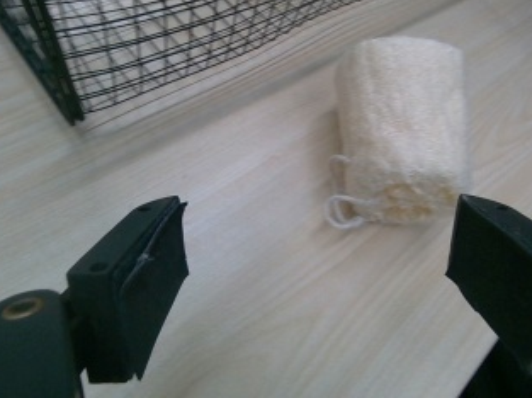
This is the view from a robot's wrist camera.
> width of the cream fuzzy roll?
5.6 cm.
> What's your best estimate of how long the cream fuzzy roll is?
8.8 cm.
